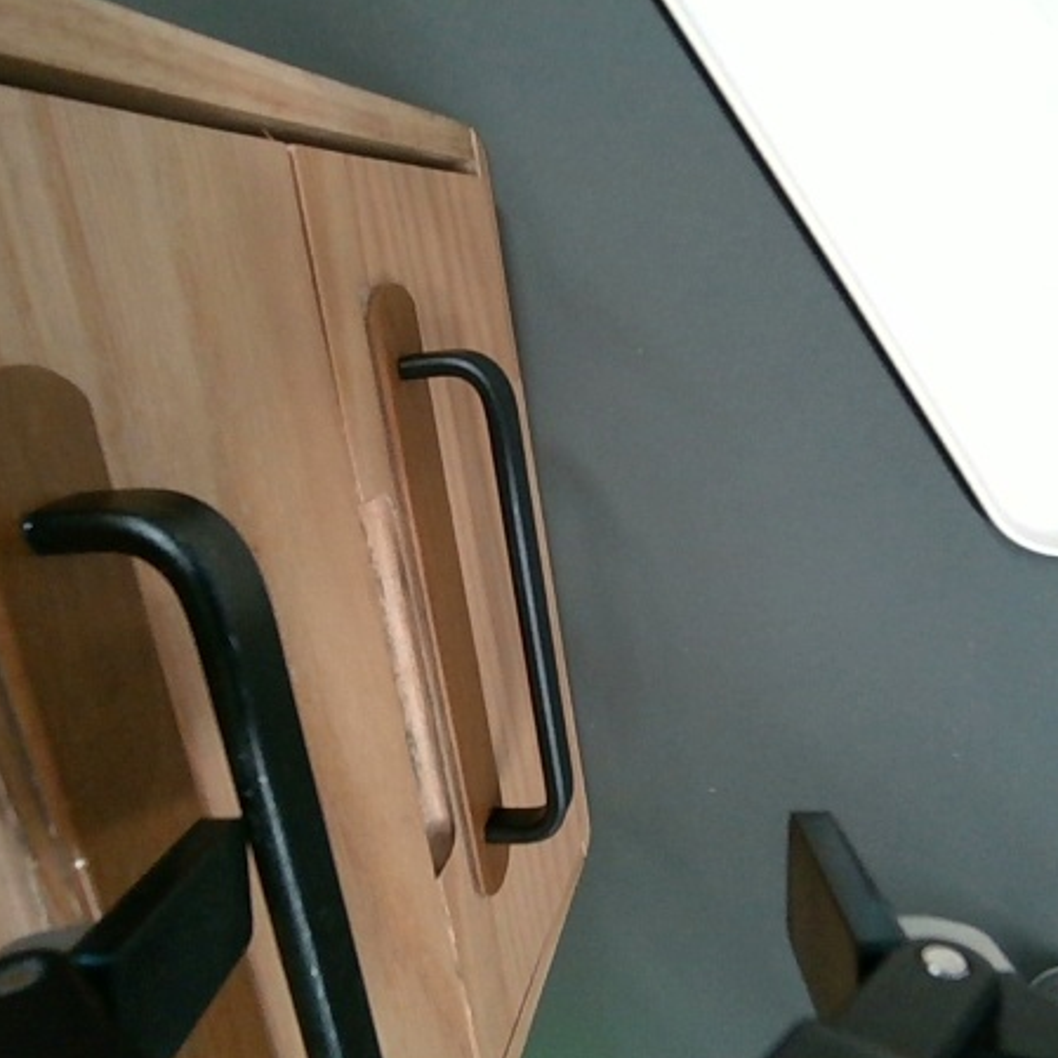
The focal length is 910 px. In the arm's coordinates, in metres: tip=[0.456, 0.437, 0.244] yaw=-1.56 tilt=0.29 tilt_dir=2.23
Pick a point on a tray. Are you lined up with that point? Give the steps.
Tray: at (1030, 213)
Where the gripper would land: (682, 465)
Error right in the image ≈ 0.130 m
Error up in the image ≈ 0.103 m
Image right, in the arm's axes = (cos(yaw), sin(yaw)) = (cos(-1.56), sin(-1.56)) = (0.011, -1.000)
Image up, in the arm's axes = (-sin(yaw), cos(yaw)) = (1.000, 0.011)
Move = error right · image right + error up · image up = 0.130 · (0.011, -1.000) + 0.103 · (1.000, 0.011) = (0.104, -0.129) m
New position = tip + move = (0.456, 0.437) + (0.104, -0.129) = (0.560, 0.308) m
Length of the move = √(0.104² + (-0.129)²) = 0.166 m
Lined up (within 0.02 m)? 0.166 ≥ 0.02, so no
